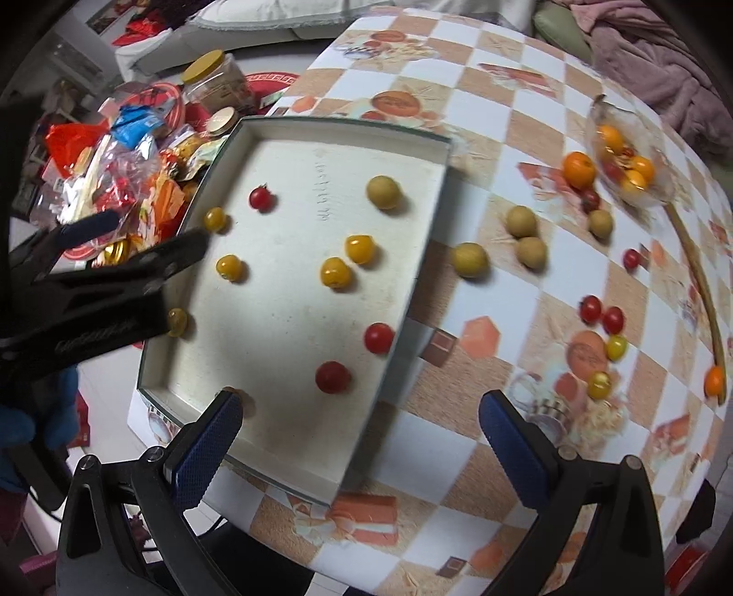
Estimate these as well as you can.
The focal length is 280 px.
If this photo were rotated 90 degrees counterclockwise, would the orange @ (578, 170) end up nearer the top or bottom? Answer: Top
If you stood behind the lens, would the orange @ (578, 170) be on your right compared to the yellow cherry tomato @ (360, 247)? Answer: Yes
